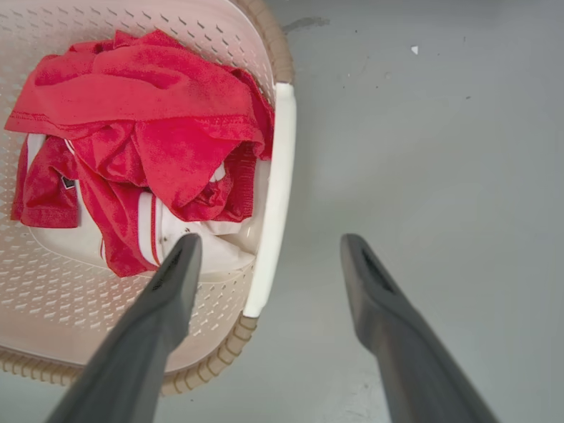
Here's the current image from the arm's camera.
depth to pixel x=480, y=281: 33.0 centimeters
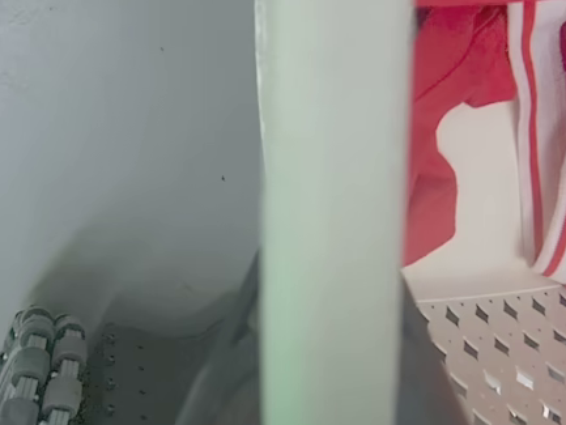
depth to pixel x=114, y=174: 47.5 centimeters
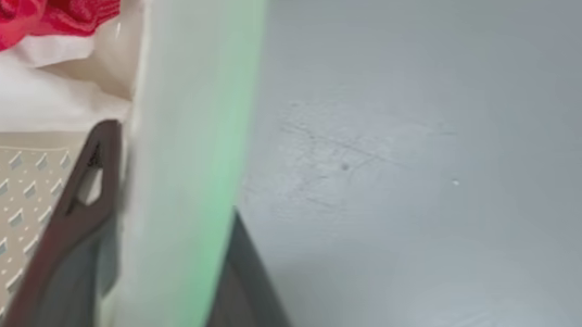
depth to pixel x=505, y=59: 31.7 centimeters
